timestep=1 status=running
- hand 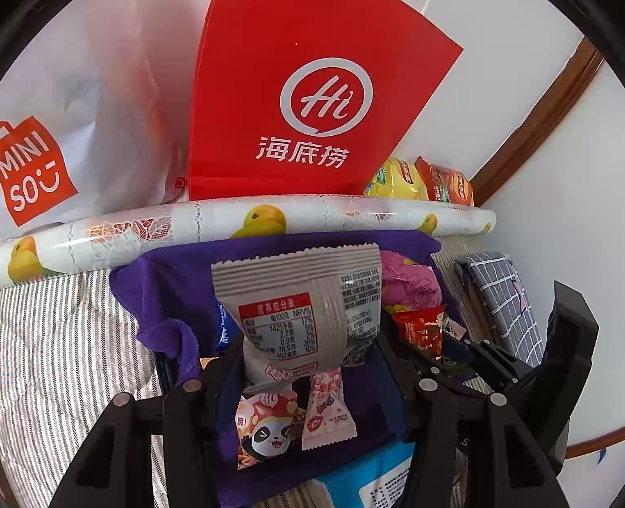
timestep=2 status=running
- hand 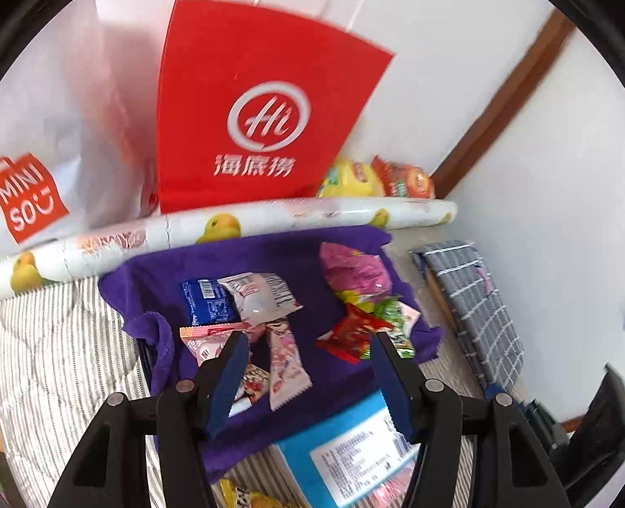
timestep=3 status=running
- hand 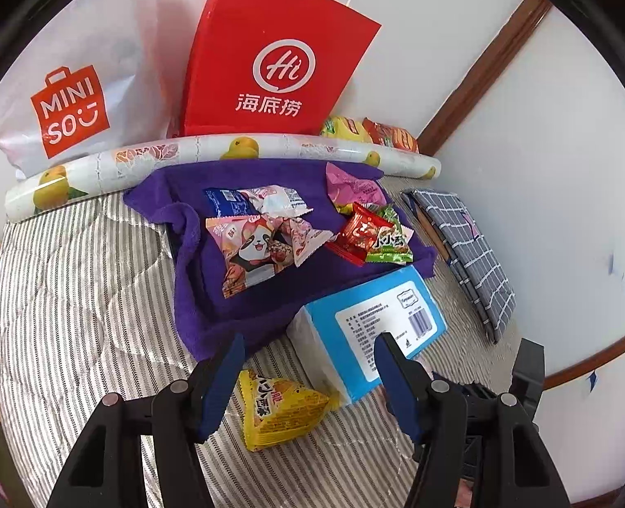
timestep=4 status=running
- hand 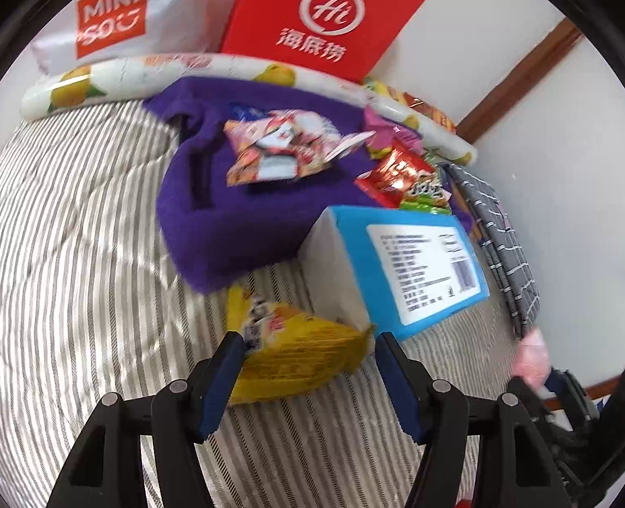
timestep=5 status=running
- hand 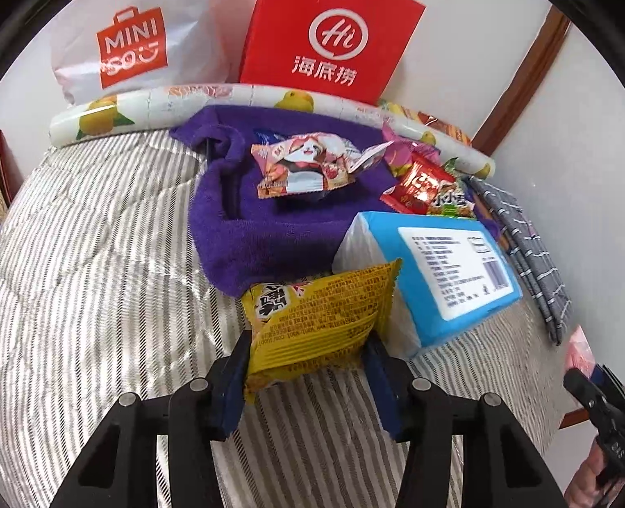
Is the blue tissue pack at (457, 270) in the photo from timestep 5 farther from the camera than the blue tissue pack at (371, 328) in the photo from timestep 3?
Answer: no
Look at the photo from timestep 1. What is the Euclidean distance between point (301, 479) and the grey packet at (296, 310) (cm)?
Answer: 14.7 cm
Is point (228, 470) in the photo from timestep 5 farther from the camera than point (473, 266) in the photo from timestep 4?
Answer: no
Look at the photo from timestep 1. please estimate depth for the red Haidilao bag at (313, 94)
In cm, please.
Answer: 18.3 cm
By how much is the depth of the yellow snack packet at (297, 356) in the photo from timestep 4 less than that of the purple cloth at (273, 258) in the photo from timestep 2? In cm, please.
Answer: 19.7 cm
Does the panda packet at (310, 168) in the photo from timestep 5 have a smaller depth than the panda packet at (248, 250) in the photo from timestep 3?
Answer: yes
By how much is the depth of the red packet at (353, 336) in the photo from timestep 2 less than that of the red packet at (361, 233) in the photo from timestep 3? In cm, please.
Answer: 4.7 cm
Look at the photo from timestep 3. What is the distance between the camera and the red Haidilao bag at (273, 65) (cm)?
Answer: 25.4 cm
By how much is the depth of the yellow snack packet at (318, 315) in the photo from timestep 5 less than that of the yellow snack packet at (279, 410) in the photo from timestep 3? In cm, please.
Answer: 5.7 cm
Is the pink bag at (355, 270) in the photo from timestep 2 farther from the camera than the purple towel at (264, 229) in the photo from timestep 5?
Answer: yes
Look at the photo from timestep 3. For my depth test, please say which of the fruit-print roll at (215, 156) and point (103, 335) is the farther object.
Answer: the fruit-print roll at (215, 156)
